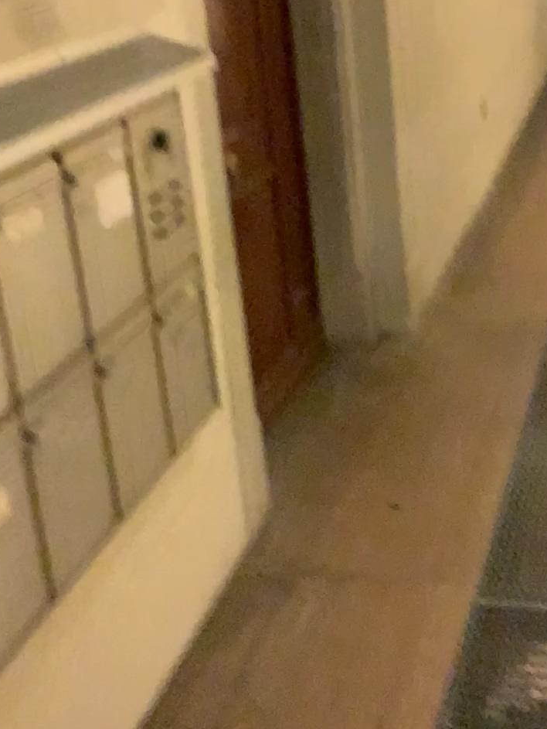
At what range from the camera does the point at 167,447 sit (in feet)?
9.30

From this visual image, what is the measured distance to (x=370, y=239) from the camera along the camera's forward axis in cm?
476

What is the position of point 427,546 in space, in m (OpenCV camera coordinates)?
(0.43, 0.51, 3.47)

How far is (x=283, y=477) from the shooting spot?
3.92 metres

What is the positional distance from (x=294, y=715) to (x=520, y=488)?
1.20 m

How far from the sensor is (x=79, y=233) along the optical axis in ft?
7.61

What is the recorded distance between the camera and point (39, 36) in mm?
2309

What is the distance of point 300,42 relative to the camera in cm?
457

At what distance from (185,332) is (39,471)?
0.75m

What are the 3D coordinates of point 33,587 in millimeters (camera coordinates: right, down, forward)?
(-429, 398, 2222)

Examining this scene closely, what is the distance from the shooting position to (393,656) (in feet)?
9.86

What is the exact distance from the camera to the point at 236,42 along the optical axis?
4087mm

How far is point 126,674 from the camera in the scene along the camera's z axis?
2713mm

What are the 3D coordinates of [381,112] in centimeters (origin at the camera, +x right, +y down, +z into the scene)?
(41, -96, 466)
